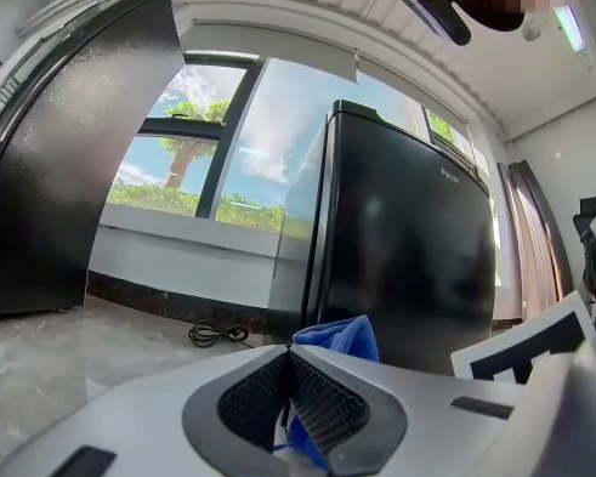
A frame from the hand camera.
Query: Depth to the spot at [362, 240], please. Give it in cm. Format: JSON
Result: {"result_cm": 20.1}
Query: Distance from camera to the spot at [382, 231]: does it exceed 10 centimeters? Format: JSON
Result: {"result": true}
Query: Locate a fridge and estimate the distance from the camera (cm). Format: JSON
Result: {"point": [404, 254], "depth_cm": 21.1}
